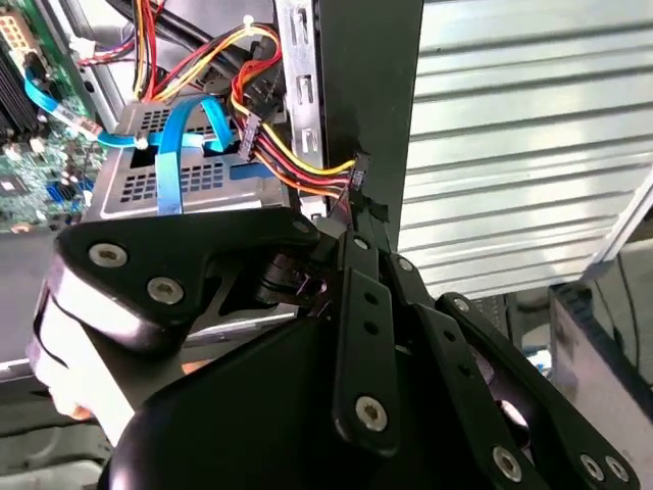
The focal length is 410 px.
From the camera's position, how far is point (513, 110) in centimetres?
38.5

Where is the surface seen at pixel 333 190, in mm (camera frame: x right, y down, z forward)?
(3, -22, 169)

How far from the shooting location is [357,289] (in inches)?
3.74

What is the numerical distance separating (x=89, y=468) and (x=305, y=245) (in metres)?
3.03

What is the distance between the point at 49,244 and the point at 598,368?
0.76m

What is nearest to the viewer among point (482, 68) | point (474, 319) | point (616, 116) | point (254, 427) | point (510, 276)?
point (254, 427)

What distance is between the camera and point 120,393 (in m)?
0.06

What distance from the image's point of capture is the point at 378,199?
0.19 meters

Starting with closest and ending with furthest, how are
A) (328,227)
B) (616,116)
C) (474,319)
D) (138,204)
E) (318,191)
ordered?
(474,319), (328,227), (318,191), (138,204), (616,116)

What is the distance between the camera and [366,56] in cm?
14.4

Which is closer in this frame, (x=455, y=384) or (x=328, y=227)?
(x=455, y=384)

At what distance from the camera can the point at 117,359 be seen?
2.67 inches

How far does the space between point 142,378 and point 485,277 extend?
57.2 cm

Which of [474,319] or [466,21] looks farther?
[466,21]

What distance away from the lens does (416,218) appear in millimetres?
469

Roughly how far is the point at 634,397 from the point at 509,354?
2.073 feet

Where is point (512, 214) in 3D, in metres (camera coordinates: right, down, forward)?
(0.230, -0.034, 0.493)

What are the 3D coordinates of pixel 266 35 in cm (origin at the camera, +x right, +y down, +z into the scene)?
(-3.1, -11.1, 21.5)

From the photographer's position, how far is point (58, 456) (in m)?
2.47

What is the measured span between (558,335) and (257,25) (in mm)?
754

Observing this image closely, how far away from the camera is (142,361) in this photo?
70 mm

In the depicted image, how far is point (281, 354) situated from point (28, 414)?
316.5 centimetres

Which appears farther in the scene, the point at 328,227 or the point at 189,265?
the point at 328,227
